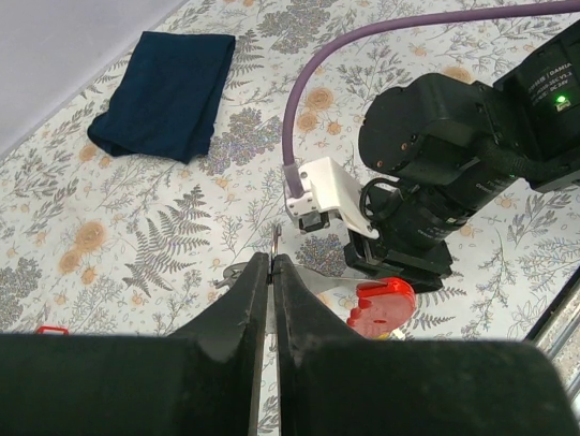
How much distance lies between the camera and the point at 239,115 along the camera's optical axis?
592 mm

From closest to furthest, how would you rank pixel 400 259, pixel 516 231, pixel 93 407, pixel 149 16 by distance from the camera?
1. pixel 93 407
2. pixel 400 259
3. pixel 516 231
4. pixel 149 16

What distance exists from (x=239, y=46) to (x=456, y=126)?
497 mm

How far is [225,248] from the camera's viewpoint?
1.682 feet

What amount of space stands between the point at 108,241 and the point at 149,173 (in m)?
0.11

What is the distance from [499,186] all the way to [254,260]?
22.2 centimetres

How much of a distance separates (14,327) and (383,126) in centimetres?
51.9

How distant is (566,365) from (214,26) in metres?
0.66

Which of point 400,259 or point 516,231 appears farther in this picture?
point 516,231

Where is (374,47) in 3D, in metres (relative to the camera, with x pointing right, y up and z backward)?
(0.123, 0.247, -0.603)

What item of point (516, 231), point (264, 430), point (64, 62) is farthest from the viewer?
point (64, 62)

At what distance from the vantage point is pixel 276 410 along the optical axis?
43.1 centimetres

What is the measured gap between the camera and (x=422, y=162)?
0.26m

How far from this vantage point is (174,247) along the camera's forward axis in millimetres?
524

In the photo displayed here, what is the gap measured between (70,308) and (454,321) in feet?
1.49

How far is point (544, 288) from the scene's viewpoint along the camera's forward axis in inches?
17.20

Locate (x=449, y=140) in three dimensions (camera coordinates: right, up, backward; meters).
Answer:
(0.094, 0.046, -0.247)

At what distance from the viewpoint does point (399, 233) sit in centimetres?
33.6

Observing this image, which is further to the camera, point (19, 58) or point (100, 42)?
point (100, 42)

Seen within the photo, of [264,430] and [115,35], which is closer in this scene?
[264,430]

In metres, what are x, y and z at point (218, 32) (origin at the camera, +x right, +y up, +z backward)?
(-0.118, 0.302, -0.670)

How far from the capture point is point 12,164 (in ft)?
2.06

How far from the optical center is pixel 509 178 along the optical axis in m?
0.29
